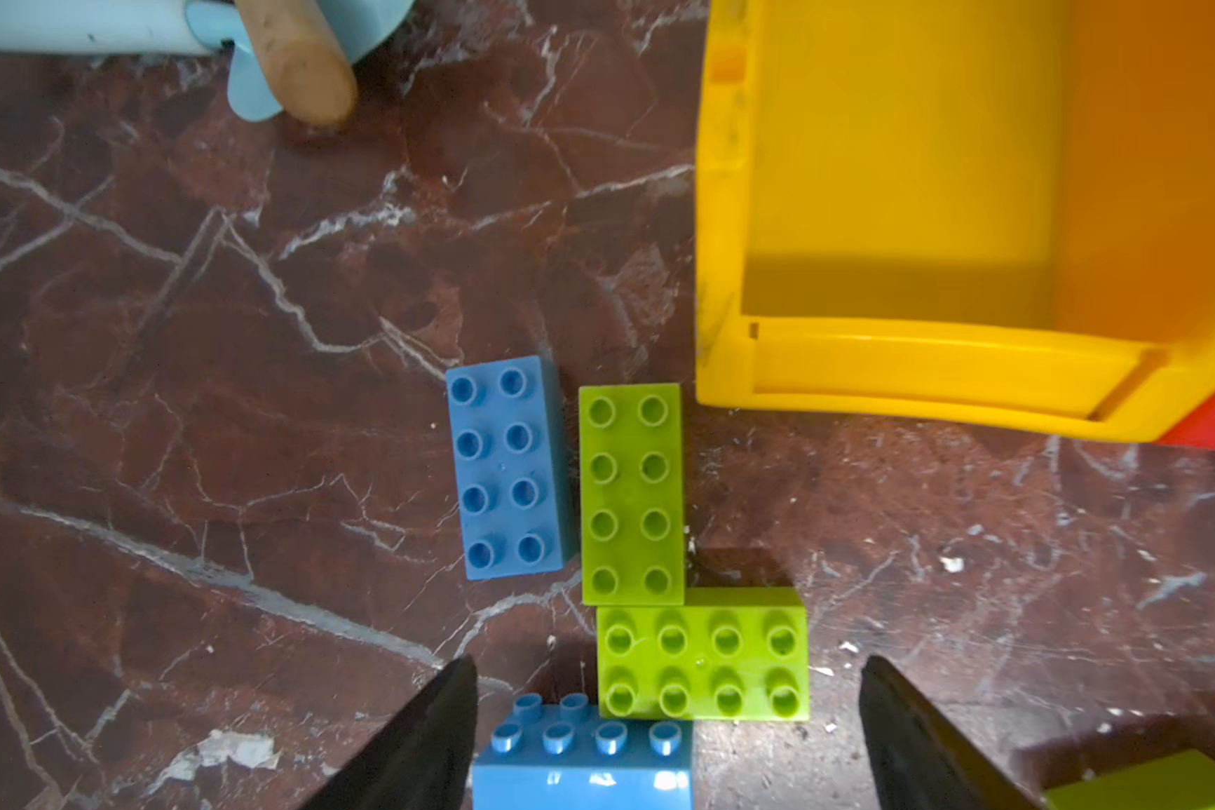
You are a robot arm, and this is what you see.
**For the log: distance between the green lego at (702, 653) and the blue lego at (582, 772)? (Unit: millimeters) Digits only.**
45

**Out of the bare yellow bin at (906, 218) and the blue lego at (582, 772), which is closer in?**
blue lego

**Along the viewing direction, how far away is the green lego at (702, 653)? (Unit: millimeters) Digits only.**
143

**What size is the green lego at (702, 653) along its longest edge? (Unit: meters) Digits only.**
0.063

